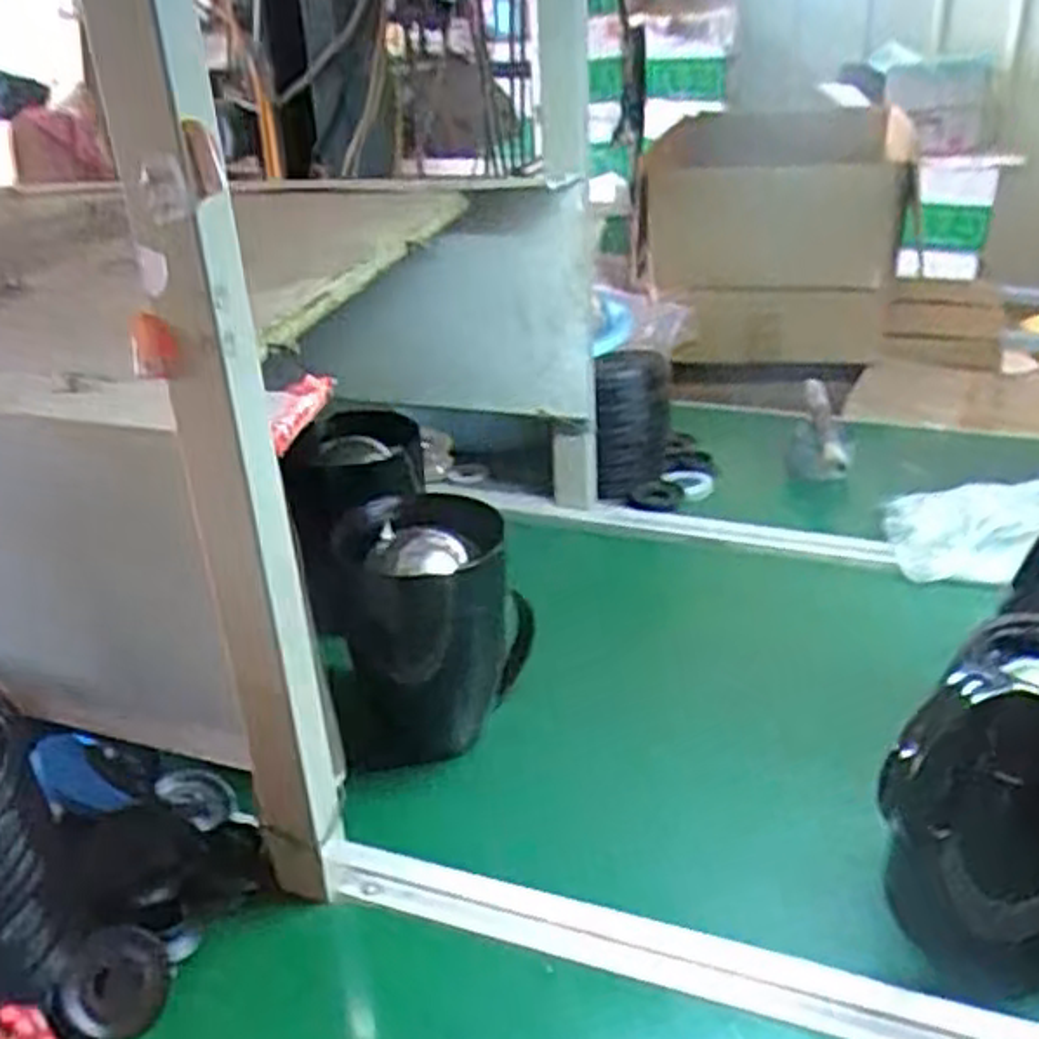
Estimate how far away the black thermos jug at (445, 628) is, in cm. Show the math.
Opposite edges: (431, 491), (429, 763)
True span ~ 21.8 cm
Span in pixels = sqrt((431 - 429)**2 + (763 - 491)**2) = 272 px
Focal length ~ 1030 px
Depth = focal length * true span / span in pixels = 1030 * 21.8 / 272 = 82.6 cm
